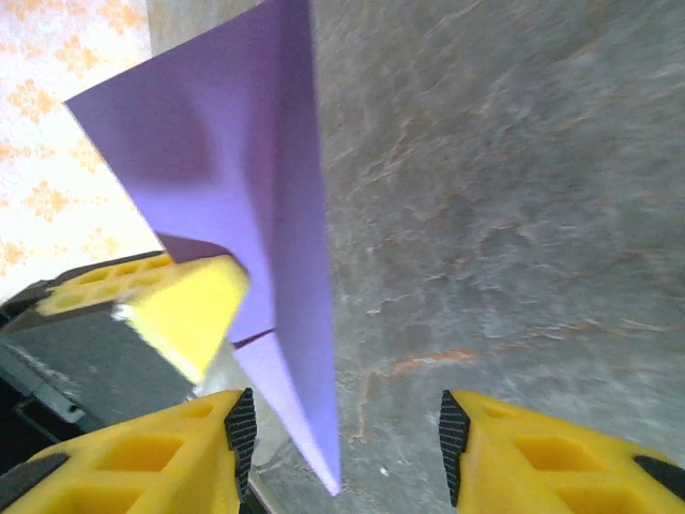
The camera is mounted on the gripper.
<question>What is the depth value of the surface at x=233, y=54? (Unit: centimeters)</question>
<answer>11.8 centimeters from the camera.</answer>
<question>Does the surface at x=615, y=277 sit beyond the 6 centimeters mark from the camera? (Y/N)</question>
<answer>Y.</answer>
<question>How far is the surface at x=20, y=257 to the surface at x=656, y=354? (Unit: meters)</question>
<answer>Around 0.725 meters.</answer>
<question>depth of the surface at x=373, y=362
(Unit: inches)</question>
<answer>It's 8.6 inches away.</answer>
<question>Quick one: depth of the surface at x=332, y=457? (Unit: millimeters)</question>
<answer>That's 176 millimeters.</answer>
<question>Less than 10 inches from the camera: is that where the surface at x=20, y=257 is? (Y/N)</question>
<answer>N.</answer>
